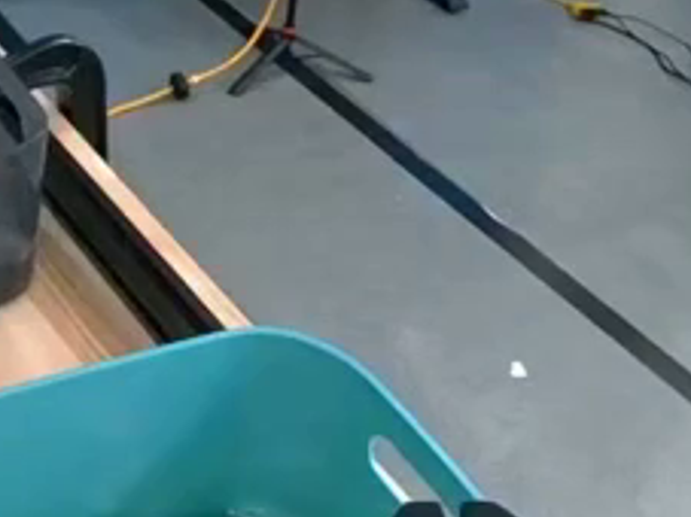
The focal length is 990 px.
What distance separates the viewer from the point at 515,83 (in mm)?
2796

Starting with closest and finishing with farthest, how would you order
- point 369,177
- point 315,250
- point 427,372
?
point 427,372
point 315,250
point 369,177

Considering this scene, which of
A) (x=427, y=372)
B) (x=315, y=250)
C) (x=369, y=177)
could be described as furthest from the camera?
(x=369, y=177)

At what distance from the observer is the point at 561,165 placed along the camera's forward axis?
245.5 centimetres

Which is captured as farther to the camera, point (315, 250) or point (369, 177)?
point (369, 177)

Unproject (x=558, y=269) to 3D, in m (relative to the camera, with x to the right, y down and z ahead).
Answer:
(0.451, 0.026, 2.094)

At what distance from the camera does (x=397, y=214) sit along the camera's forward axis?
7.126 ft

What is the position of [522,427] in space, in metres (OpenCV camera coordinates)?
(0.307, 0.294, 1.688)

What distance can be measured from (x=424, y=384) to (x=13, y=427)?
1.478 m

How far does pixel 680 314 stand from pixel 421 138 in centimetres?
77.4

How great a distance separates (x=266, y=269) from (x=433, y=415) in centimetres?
47.2

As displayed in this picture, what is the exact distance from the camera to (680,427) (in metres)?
1.749

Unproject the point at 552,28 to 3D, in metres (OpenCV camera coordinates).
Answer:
(0.646, -0.706, 3.162)

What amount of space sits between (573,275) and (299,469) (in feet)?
5.945

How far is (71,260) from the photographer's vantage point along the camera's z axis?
0.469 m

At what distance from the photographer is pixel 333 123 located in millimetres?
2455

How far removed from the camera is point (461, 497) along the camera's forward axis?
0.935 feet

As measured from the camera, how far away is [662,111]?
9.228 feet

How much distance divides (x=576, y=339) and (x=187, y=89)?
3.760 feet

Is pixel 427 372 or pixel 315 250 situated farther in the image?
pixel 315 250

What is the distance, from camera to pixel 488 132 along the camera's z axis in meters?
2.537

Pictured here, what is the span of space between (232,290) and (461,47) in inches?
53.19
